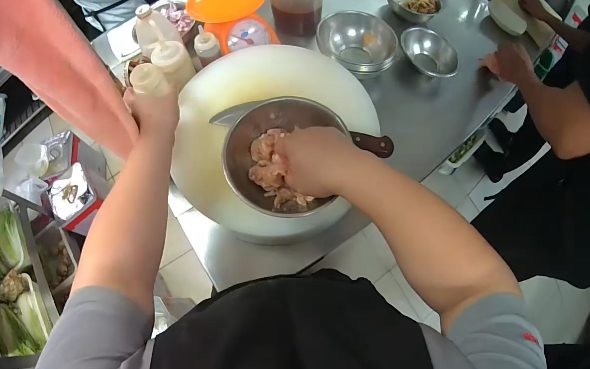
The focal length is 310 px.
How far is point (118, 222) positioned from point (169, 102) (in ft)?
0.65

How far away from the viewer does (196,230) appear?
0.54m

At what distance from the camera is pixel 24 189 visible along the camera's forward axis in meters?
0.99

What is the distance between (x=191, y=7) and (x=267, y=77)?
0.795ft

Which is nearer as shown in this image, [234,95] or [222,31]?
[234,95]

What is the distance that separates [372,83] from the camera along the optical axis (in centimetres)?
68.6

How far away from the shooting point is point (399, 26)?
0.79 meters

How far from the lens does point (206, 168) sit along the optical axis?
1.507 ft

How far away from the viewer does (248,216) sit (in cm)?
43.9

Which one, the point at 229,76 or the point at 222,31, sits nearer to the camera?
the point at 229,76

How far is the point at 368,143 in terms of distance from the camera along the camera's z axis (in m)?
0.46

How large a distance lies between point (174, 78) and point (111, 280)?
0.36 m

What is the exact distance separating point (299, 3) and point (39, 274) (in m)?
1.15

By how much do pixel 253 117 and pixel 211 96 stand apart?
11.4 cm

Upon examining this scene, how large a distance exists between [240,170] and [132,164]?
0.492ft

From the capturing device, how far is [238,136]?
0.43 meters

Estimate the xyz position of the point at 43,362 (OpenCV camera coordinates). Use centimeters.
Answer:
(-19.9, 15.6, 15.8)

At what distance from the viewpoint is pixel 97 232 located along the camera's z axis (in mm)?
288

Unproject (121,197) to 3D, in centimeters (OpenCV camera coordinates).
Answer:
(-19.9, 1.5, 31.3)

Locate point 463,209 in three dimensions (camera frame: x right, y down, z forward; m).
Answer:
(0.866, 0.115, 1.373)
